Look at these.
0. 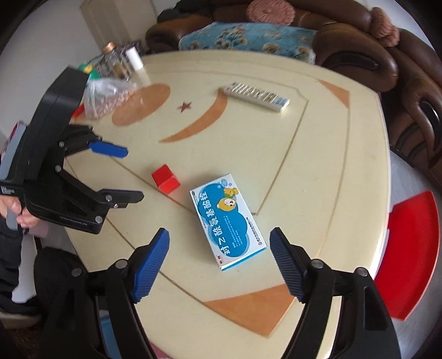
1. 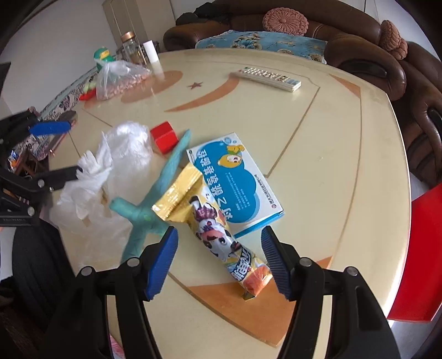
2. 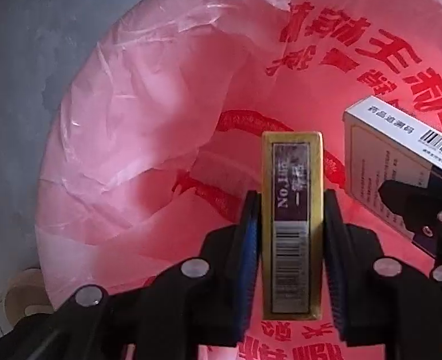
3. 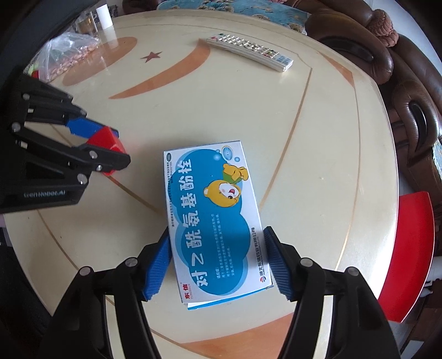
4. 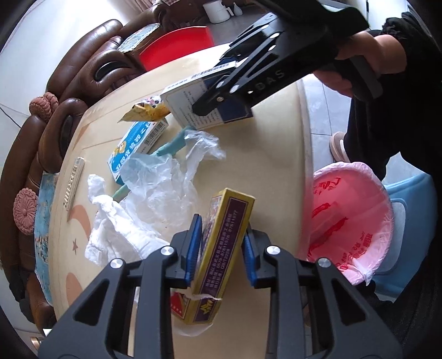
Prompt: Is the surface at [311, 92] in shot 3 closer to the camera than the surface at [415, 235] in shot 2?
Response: no

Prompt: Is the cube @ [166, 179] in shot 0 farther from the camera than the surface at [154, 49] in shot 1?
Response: no

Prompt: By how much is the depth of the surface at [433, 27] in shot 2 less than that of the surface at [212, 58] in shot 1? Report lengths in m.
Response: 0.302 metres

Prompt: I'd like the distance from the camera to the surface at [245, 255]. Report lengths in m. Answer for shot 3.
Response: 0.099 metres

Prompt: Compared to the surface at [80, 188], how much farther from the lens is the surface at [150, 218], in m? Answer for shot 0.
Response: 0.131 metres

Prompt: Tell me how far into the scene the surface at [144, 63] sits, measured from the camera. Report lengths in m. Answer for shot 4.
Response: 0.468 metres

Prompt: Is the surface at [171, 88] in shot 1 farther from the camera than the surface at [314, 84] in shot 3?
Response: yes

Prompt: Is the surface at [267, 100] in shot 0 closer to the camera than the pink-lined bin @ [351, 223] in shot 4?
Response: yes

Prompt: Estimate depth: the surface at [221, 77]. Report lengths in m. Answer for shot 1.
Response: 0.338 metres

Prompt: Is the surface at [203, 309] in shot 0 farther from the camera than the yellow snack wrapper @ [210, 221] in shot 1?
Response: yes

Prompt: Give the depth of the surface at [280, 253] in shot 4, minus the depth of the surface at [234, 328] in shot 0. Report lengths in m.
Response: -0.086 metres

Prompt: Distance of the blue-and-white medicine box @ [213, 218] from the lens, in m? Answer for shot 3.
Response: 0.107 metres

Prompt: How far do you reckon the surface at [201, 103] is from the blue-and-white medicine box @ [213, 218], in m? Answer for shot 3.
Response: 0.127 metres

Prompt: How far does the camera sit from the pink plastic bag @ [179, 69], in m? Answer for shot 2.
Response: 0.169 metres

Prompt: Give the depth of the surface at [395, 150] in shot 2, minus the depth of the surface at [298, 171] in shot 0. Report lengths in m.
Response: -0.103 metres

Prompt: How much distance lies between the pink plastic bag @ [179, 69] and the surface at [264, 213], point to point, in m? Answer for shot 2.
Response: 0.100 metres

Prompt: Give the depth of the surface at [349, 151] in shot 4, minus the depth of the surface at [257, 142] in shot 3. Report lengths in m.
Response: 0.265 metres

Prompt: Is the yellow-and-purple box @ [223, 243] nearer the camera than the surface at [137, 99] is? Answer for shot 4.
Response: yes

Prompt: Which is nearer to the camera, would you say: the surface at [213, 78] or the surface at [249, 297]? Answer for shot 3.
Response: the surface at [249, 297]

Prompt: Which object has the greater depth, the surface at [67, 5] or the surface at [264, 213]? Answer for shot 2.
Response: the surface at [67, 5]

